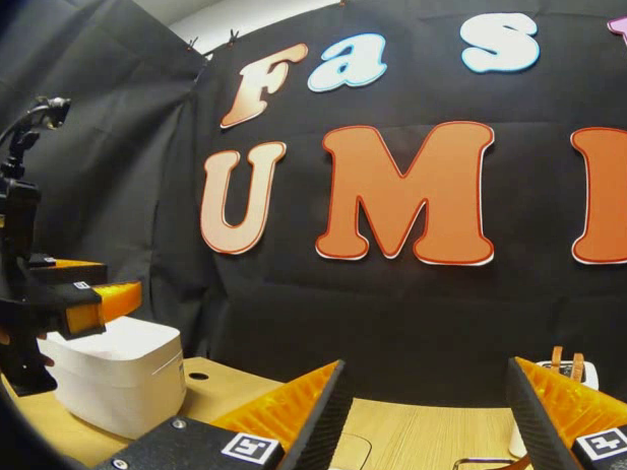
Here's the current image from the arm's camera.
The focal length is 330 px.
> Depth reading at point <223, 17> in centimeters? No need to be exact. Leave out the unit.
116
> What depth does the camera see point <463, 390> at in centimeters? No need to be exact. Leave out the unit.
54
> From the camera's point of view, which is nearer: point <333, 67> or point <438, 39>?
point <438, 39>
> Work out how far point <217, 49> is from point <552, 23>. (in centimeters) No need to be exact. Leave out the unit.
116
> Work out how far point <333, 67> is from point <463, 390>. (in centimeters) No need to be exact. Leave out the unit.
92
